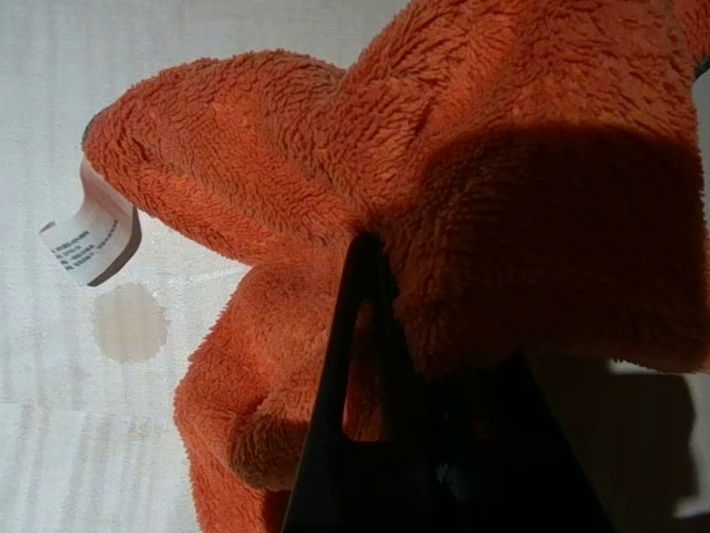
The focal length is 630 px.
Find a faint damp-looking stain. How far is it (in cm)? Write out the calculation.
Position in the image: (130, 317)
Edges: (127, 284), (133, 361)
Span in pixels = √((133 - 127)² + (361 - 284)²) = 77 px
Physical span ≈ 2.5 cm
Depth = focal length · physical span / span in pixels = 630 · 2.5 / 77 = 20.5 cm
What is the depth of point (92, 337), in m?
0.201
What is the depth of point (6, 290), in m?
0.202
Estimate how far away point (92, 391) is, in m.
0.204
